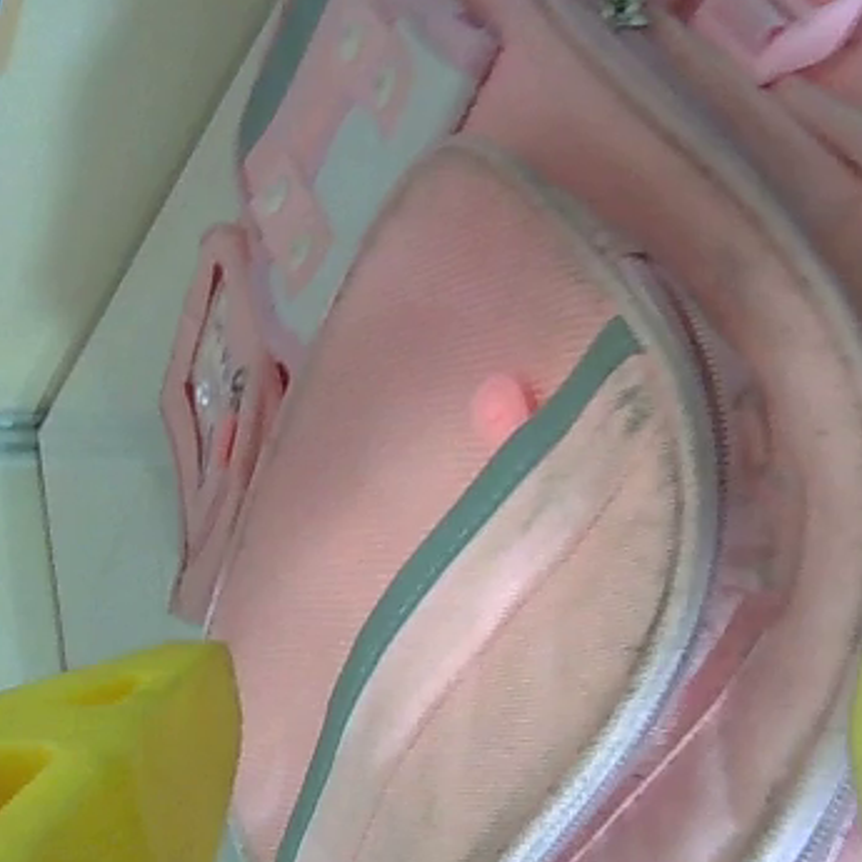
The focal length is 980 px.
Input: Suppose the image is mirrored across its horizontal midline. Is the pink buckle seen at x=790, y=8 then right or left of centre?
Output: right
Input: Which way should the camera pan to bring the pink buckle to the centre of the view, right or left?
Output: right
